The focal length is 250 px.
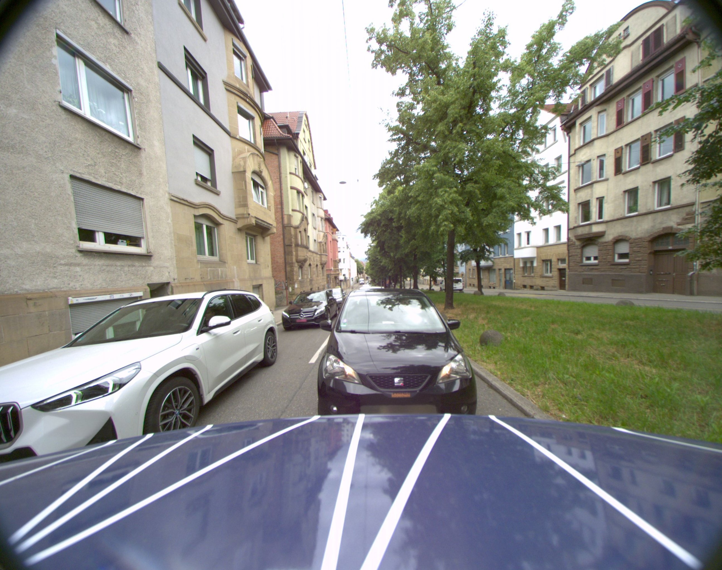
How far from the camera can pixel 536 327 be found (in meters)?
6.67

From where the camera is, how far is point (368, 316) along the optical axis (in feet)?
14.0

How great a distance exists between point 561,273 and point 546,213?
70.9ft

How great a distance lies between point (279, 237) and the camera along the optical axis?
73.1 ft

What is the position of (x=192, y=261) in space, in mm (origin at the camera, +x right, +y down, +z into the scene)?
(-6465, -1011, 9659)

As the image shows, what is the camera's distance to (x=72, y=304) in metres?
5.62

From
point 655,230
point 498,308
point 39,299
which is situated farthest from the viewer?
point 655,230

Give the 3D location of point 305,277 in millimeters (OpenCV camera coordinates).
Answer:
(-5892, -1048, 26321)

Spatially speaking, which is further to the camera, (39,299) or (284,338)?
(284,338)

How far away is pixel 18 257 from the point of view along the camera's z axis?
15.9ft

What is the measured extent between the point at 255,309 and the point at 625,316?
10.3 m

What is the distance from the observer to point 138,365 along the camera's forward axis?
8.19 ft

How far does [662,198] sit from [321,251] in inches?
1234

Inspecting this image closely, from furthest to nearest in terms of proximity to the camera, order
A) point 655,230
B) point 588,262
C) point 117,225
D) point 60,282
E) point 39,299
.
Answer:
point 588,262, point 655,230, point 117,225, point 60,282, point 39,299

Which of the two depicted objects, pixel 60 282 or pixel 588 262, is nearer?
pixel 60 282

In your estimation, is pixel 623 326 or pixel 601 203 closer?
pixel 623 326

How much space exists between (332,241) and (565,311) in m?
41.9

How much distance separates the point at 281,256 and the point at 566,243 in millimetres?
26035

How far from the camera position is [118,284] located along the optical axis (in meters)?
6.74

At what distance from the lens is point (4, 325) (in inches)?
179

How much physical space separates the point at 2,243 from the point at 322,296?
8358 mm

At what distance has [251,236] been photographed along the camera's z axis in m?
15.2

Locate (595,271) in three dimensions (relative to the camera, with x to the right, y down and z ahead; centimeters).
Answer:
(1879, -135, 2048)
